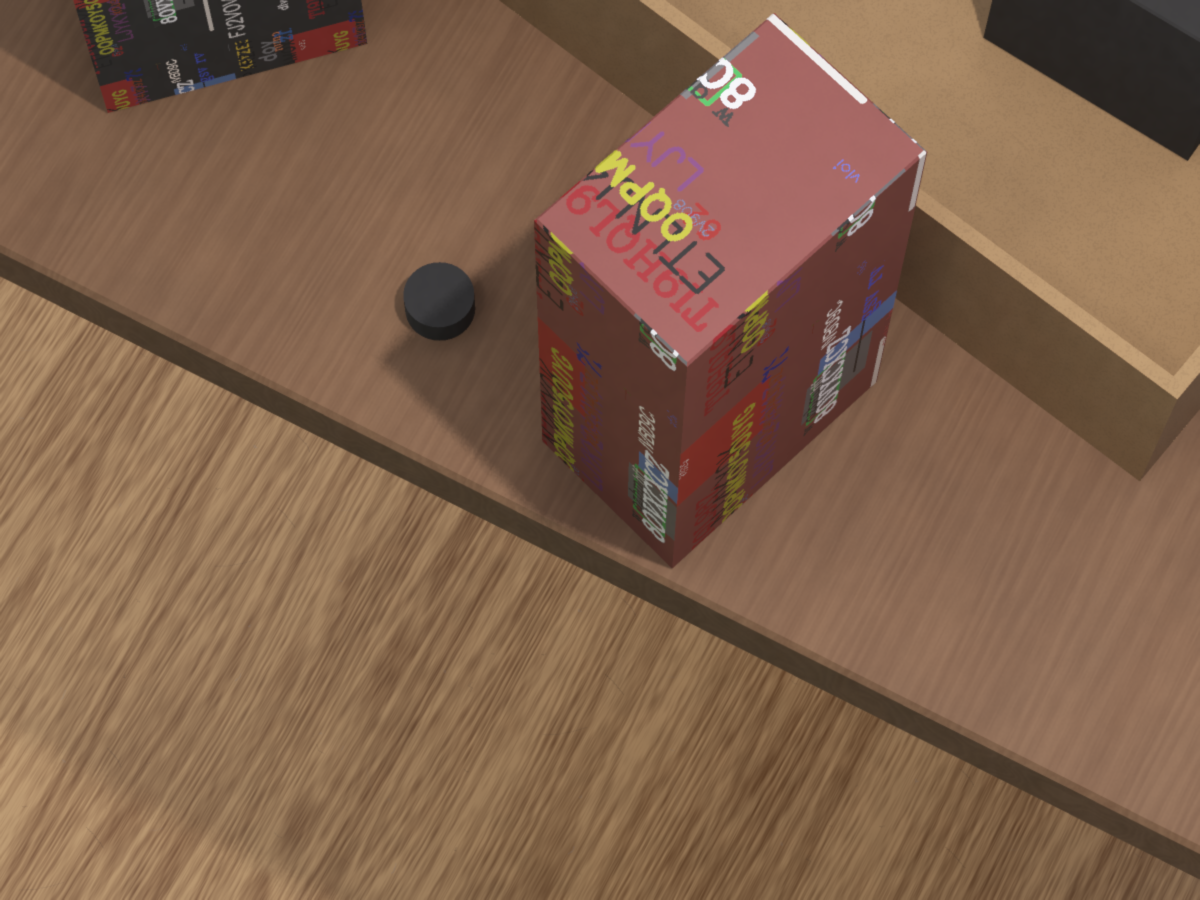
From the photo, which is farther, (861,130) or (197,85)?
(197,85)

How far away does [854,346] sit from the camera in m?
1.046

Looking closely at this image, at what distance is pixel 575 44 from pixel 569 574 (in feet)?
2.544

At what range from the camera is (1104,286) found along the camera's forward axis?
1.117m

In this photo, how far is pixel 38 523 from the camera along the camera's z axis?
1.897m

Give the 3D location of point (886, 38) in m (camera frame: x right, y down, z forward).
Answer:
(0.102, -0.146, 1.151)

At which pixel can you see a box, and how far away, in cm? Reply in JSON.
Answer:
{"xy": [721, 286], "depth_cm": 92.5}

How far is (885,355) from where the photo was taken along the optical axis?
111.1 centimetres

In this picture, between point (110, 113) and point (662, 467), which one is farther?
point (110, 113)

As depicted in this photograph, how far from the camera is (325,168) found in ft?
3.725

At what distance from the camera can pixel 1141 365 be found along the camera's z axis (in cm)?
102.9

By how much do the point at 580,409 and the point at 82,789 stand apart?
2.889 feet

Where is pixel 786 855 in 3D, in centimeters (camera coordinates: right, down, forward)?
(10.5, 22.9, 182.8)

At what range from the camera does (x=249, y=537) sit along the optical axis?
1.894 metres

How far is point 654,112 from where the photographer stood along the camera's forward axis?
1140 millimetres

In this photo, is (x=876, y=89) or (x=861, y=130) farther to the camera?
(x=876, y=89)

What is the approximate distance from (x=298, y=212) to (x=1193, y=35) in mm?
312

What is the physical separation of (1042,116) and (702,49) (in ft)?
0.464
